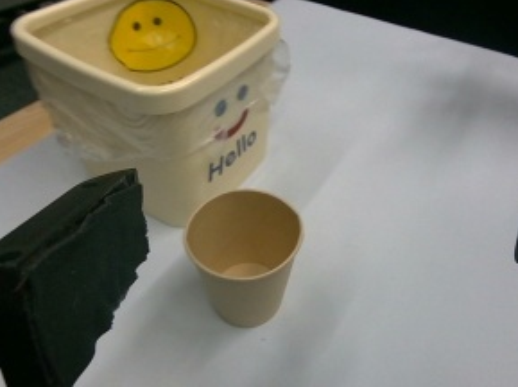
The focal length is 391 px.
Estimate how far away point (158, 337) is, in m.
0.277
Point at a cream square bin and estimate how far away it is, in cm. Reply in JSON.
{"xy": [151, 92], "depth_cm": 24.1}
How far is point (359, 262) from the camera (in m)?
0.330
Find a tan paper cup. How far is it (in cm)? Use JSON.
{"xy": [244, 253], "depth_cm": 31.2}
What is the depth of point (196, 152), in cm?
29.5
